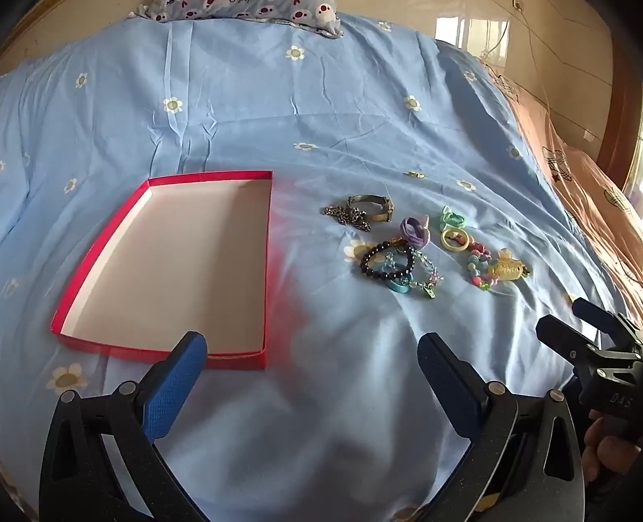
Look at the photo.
Question: depth from camera for pixel (196, 291)
1: 249 mm
2: 1501 mm
3: 453 mm
4: 825 mm
Answer: 1

Question: Which object has the greater depth, pixel (170, 195) or pixel (411, 427)?
1: pixel (411, 427)
2: pixel (170, 195)
Answer: 2

Question: I want the depth gap: how far behind pixel (355, 318) is pixel (330, 146)?
1: 301 mm
2: 905 mm
3: 522 mm
Answer: 1

Question: Please report the distance between the lens and pixel (207, 195).
1: 1451 mm
2: 391 mm
3: 2793 mm
4: 753 mm
Answer: 2

Question: depth from camera for pixel (150, 124)
1: 426 mm
2: 239 mm
Answer: 1

Question: Next, the distance between pixel (170, 195) and pixel (355, 318).
1: 619 mm
2: 391 mm
3: 980 mm
4: 1552 mm
Answer: 2

